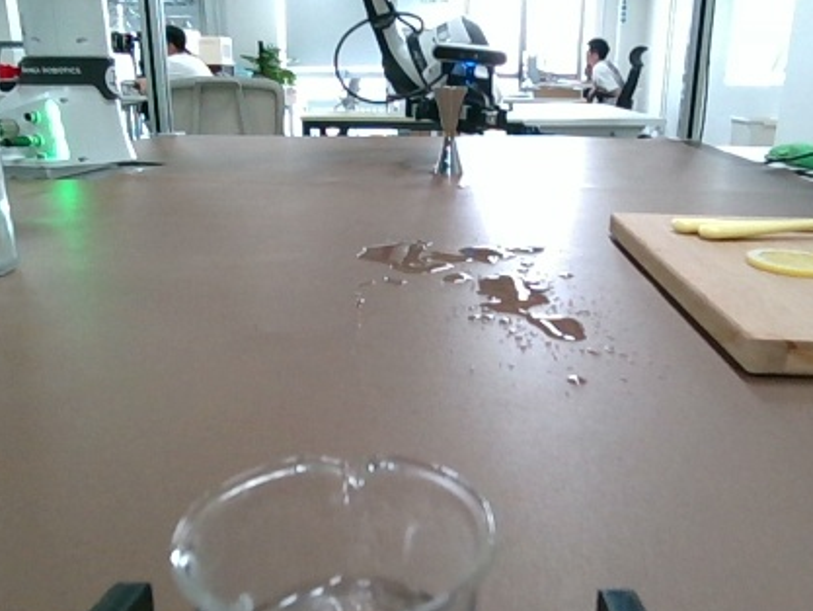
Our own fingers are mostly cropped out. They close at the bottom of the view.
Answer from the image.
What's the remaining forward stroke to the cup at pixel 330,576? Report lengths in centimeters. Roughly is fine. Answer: 4 cm
